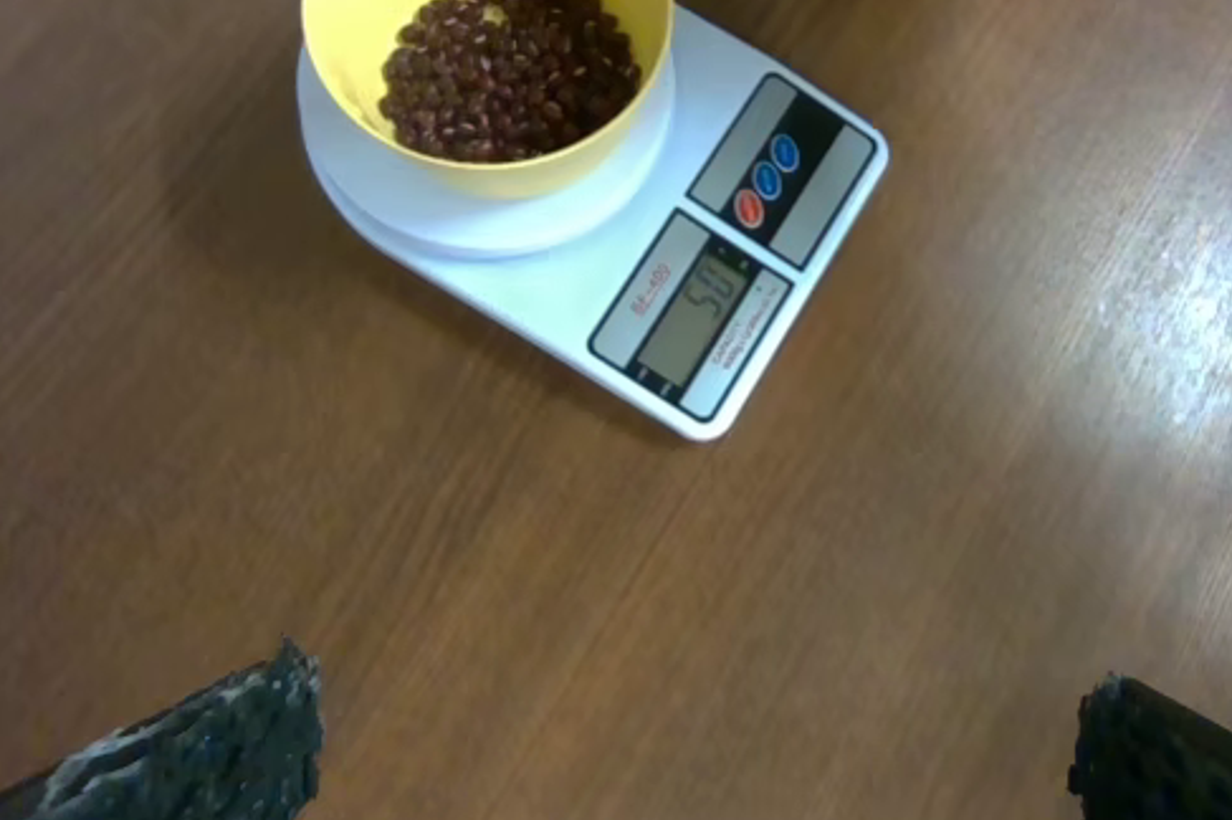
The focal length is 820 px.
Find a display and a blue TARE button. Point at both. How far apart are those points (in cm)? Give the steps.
Display: at (714, 287), depth ≈ 32.2 cm
Blue TARE button: at (765, 178), depth ≈ 33.1 cm
Difference across the image ≈ 5.0 cm
Depth difference = 33.1 - 32.2 = 0.9 cm
Straight-line distance = √(difference across the image² + depth difference²) = √(5.0² + 0.9²) = 5.1 cm
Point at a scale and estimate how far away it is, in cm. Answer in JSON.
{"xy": [646, 269], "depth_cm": 31.8}
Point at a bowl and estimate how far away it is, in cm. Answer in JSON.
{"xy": [347, 39], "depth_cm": 27.8}
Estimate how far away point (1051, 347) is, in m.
0.347
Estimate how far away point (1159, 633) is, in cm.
32.6
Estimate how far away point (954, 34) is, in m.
0.375
